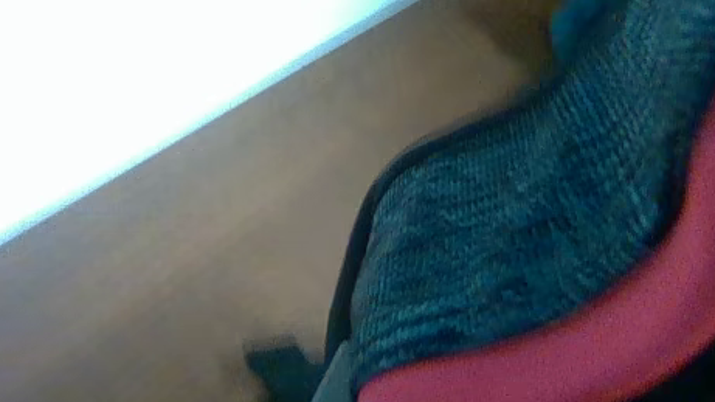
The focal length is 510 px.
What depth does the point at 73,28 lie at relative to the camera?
1.332 feet

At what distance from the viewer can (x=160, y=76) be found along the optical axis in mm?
499

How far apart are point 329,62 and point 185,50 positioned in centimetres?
21.4

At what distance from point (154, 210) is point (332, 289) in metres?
0.199

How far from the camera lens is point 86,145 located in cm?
48.3

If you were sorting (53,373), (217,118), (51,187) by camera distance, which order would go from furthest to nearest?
(217,118) → (51,187) → (53,373)

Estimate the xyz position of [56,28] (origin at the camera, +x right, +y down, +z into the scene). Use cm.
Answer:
(-23.4, -13.4, 39.6)

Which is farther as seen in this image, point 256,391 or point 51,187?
point 51,187

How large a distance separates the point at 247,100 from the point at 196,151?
97mm

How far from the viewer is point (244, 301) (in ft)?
1.515

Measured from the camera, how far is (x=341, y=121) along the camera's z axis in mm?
603

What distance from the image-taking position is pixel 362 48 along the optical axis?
27.07 inches

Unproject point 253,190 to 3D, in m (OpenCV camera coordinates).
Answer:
(-0.109, -0.012, 0.536)

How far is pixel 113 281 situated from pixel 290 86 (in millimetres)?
306

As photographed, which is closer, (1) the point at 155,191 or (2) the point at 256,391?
(2) the point at 256,391

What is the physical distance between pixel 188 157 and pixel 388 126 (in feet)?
0.756

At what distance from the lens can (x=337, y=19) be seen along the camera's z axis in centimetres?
65.4

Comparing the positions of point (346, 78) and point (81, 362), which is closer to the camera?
point (81, 362)

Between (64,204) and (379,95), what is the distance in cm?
36.8

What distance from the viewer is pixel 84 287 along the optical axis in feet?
1.511

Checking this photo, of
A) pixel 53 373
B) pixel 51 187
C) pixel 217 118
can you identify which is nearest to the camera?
pixel 53 373

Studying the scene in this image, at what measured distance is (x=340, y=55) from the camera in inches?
26.66

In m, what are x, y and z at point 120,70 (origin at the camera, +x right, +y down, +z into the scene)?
(-0.214, -0.118, 0.461)
